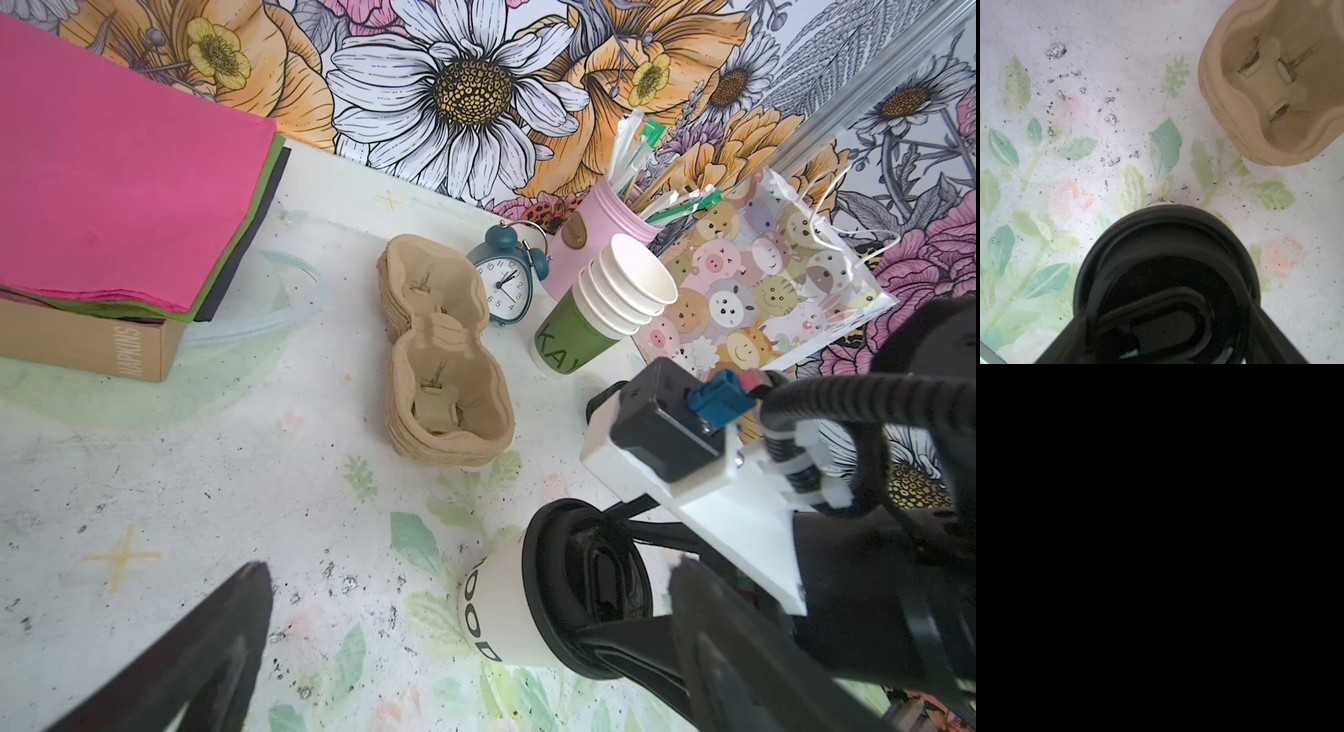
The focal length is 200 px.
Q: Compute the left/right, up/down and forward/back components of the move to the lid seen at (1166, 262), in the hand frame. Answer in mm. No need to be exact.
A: 1 mm left / 27 mm up / 0 mm back
